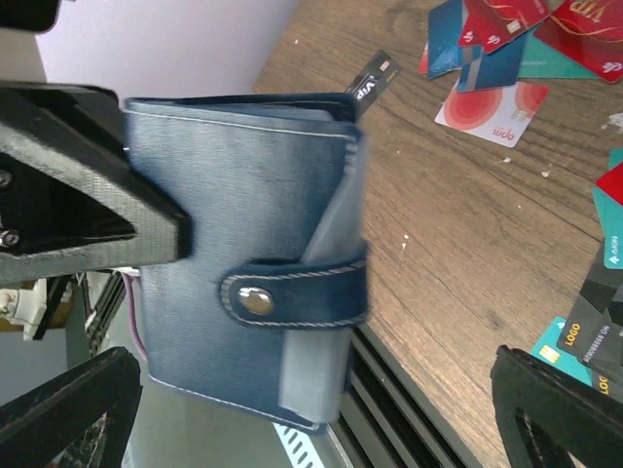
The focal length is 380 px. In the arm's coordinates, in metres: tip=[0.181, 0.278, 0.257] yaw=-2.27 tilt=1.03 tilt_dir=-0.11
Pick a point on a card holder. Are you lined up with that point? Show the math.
Card holder: at (249, 319)
Going straight down, the gripper lands at: (554, 373)
Offset right in the image ~ -0.030 m
Offset up in the image ~ 0.015 m
Image right, in the arm's axes = (cos(yaw), sin(yaw)) = (cos(-2.27), sin(-2.27)) = (-0.644, -0.765)
Image up, in the arm's axes = (-sin(yaw), cos(yaw)) = (0.765, -0.644)
Move = offset right * image right + offset up * image up = -0.030 * (-0.644, -0.765) + 0.015 * (0.765, -0.644) = (0.031, 0.013) m
Goal = tip + move = (0.181, 0.278) + (0.031, 0.013) = (0.212, 0.291) m
Length of the move = sqrt(0.031**2 + 0.013**2) = 0.034 m
Lined up (within 0.02 m)? 0.034 >= 0.02, so no
